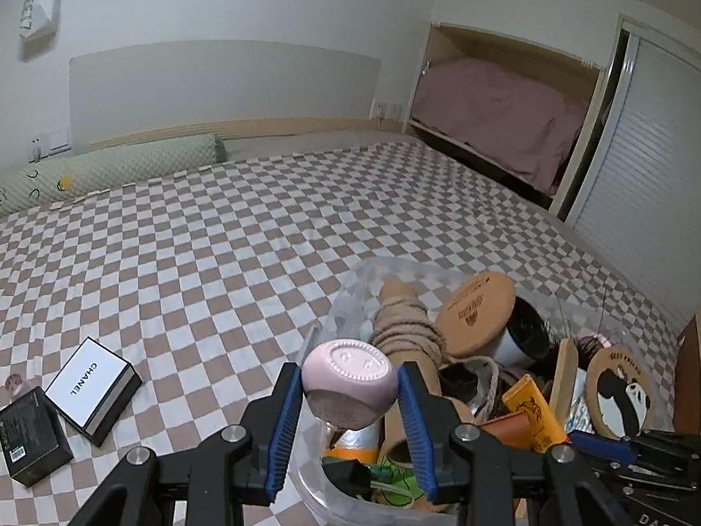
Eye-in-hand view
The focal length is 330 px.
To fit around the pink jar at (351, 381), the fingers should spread 0.03 m.
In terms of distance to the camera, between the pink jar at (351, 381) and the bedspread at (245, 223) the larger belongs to the bedspread.
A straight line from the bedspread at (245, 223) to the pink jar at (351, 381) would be 0.66 m long.
